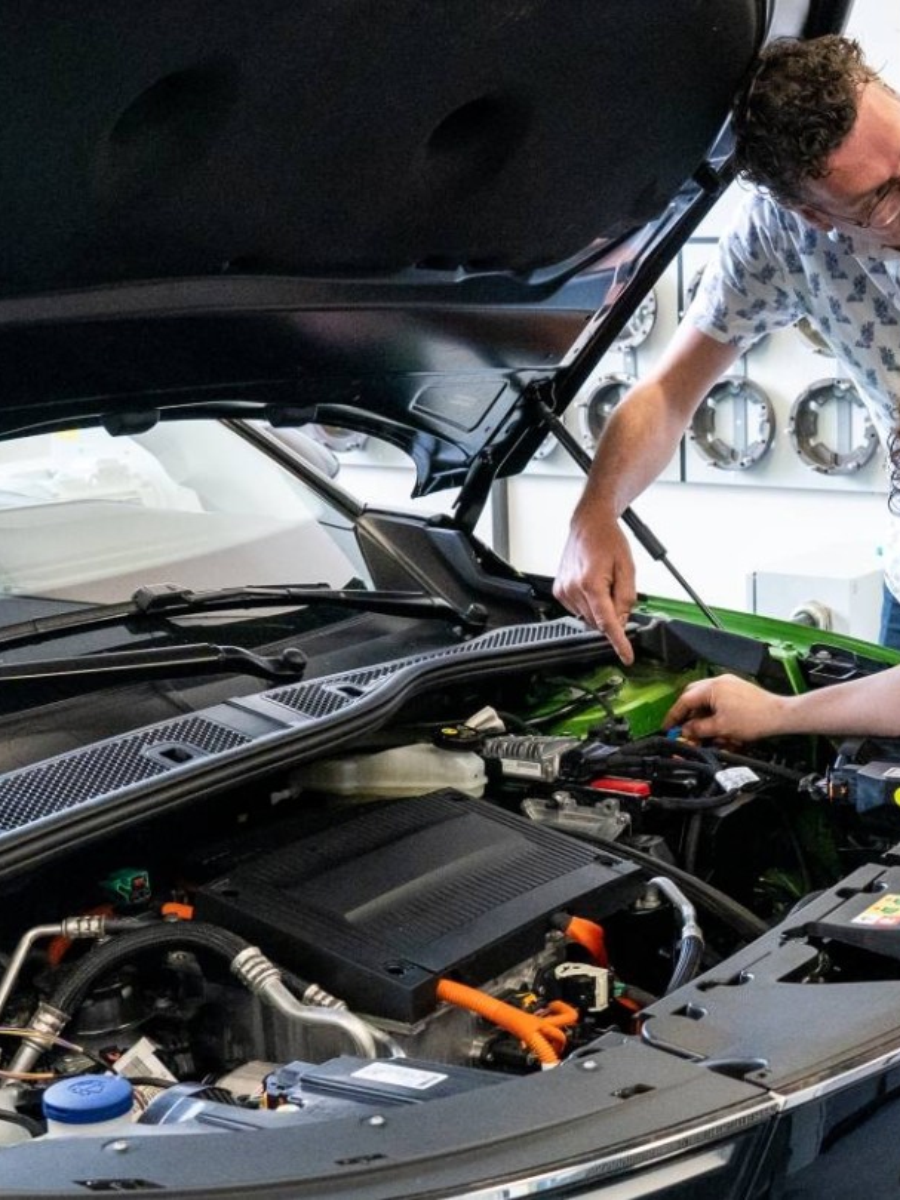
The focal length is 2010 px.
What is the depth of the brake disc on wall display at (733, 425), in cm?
541.4
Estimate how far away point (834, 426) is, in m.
5.262
